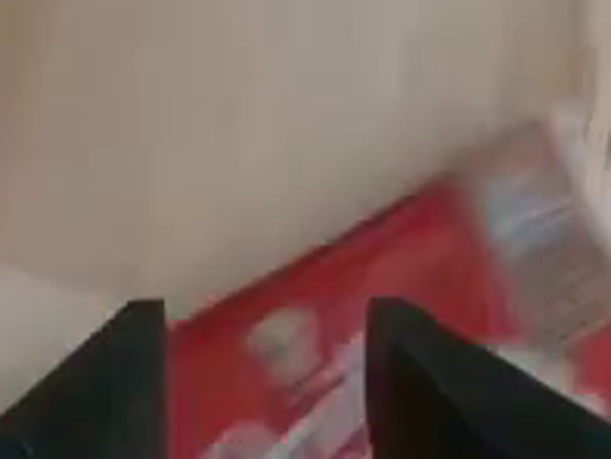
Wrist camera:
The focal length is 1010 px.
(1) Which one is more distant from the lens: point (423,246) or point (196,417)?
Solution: point (423,246)
